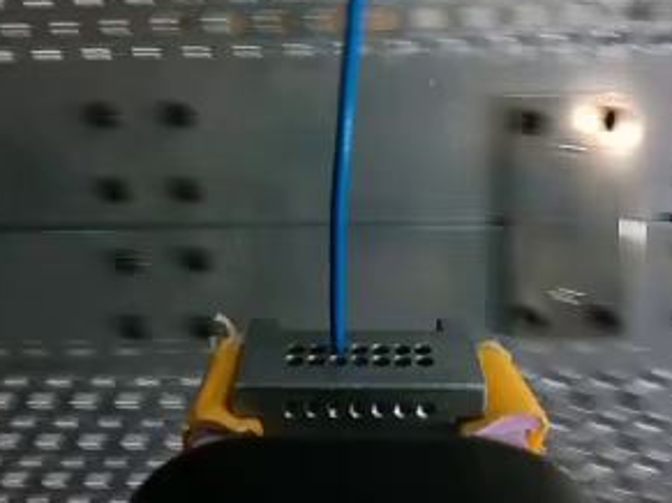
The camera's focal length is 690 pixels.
Pixel (181,428) is how far from the camera, in mm?
=> 316
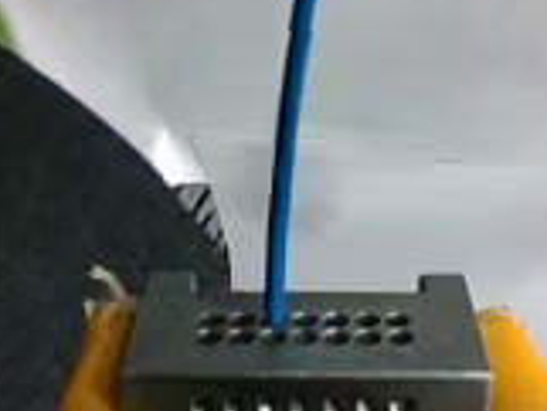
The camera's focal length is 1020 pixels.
Pixel (463,188) is how far from the camera, in mm?
=> 606
